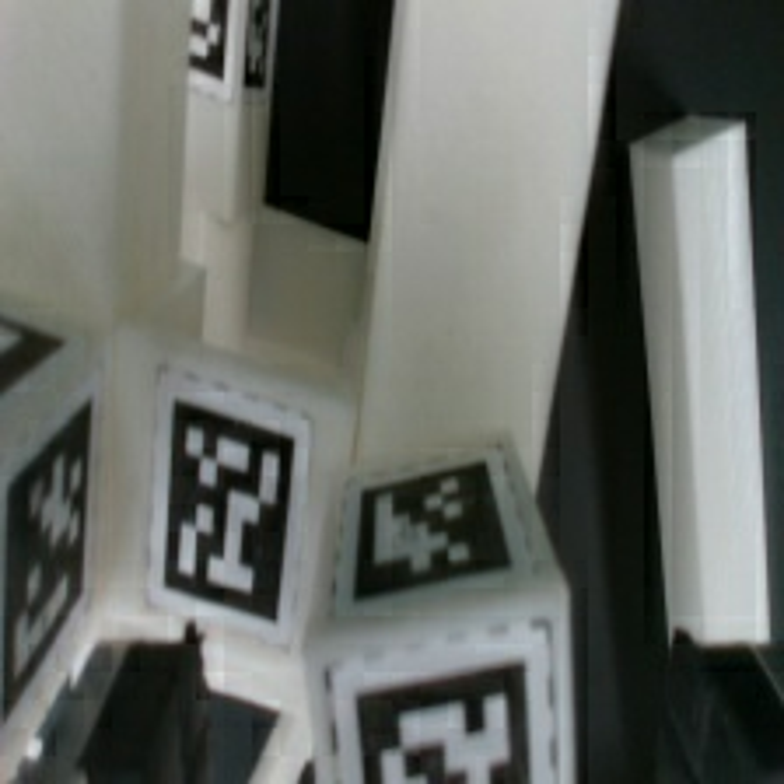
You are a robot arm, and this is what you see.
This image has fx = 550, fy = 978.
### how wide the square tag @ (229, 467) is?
For the square tag @ (229, 467), the width is 2.5 centimeters.

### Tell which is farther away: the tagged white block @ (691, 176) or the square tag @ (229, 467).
Ranking the tagged white block @ (691, 176) and the square tag @ (229, 467) by depth, the farther comes out as the tagged white block.

